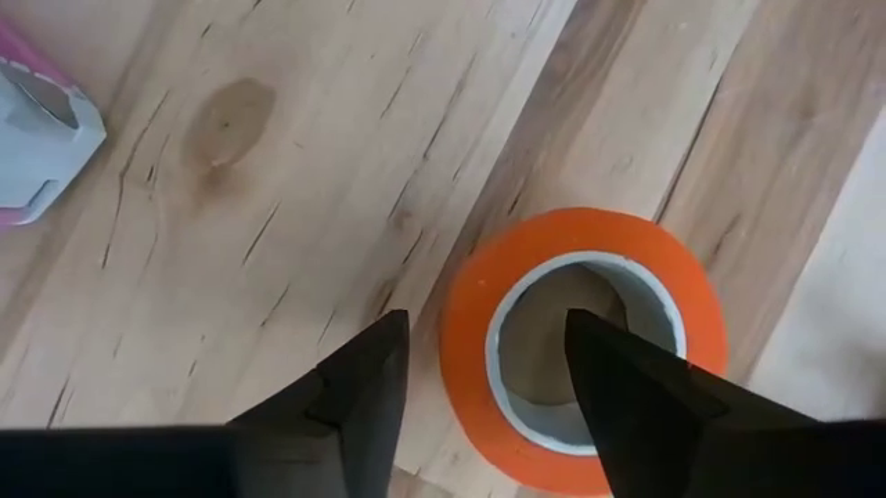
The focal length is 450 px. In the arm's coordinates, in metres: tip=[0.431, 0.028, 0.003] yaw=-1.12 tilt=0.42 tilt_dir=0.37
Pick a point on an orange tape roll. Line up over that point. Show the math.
Orange tape roll: pixel (465, 345)
Spot straight below the gripper: (492, 325)
Offset right in the image ~ -0.007 m
Offset up in the image ~ -0.003 m
Image right, in the arm's axes = (cos(yaw), sin(yaw)) = (cos(-1.12), sin(-1.12)) = (0.436, -0.900)
Image up, in the arm's axes = (-sin(yaw), cos(yaw)) = (0.900, 0.436)
Move = offset right * image right + offset up * image up = -0.007 * (0.436, -0.900) + (-0.003) * (0.900, 0.436) = (-0.006, 0.005) m
Target = tip + move = (0.431, 0.028) + (-0.006, 0.005) = (0.425, 0.033) m
Distance to move = sqrt((-0.006)**2 + 0.005**2) = 0.008 m
Lined up already (within 0.02 m)? 0.008 < 0.02, so yes
